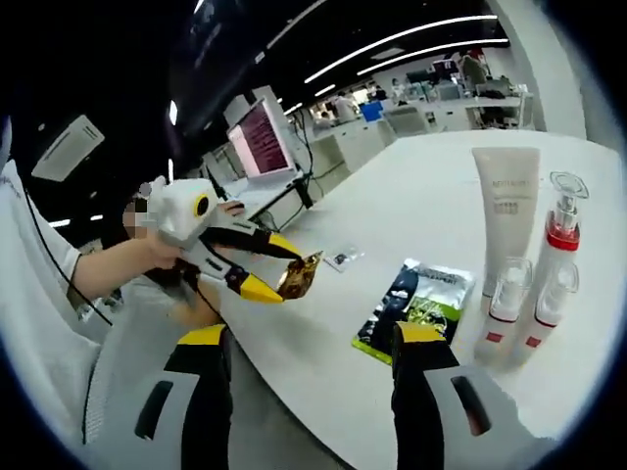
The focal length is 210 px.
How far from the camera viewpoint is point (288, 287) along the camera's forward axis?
232mm

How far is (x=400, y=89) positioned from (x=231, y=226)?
619.0cm

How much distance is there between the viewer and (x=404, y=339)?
8.5 cm

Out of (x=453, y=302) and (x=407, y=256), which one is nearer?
(x=453, y=302)

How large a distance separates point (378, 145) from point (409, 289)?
2.54 meters

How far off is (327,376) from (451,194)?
1.446ft

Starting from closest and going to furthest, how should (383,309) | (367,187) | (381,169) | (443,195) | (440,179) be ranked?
1. (383,309)
2. (443,195)
3. (440,179)
4. (367,187)
5. (381,169)

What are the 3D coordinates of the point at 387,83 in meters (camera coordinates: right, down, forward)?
(2.178, -4.274, 4.368)

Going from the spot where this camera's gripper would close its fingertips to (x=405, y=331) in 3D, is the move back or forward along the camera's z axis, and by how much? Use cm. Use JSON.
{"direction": "back", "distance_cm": 3.6}

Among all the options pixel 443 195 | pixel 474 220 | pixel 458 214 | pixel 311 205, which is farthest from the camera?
pixel 311 205

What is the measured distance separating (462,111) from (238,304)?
8.060 ft

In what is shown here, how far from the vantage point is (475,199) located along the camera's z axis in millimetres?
333

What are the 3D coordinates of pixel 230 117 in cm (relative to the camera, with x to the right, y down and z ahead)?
(-191.9, -286.7, 419.7)

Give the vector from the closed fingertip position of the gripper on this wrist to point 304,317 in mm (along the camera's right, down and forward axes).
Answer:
(-20, 76, 186)

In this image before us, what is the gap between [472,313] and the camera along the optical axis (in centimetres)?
17.9

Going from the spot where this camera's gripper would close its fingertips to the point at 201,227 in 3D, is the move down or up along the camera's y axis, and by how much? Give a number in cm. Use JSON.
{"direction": "up", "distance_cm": 6.5}

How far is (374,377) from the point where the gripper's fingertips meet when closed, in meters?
0.13

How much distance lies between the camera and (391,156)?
79.1cm

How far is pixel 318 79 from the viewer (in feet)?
14.84

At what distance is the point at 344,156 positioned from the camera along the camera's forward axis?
2.95 metres

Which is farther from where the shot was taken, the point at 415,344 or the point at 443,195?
the point at 443,195

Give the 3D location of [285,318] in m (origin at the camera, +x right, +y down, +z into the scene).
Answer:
(-0.041, 0.140, 0.330)

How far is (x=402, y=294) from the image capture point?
0.26 m

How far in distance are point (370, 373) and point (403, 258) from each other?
0.20 meters

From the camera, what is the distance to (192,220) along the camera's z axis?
0.21m

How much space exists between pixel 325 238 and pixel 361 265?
150 mm

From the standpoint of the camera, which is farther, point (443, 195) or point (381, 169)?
point (381, 169)
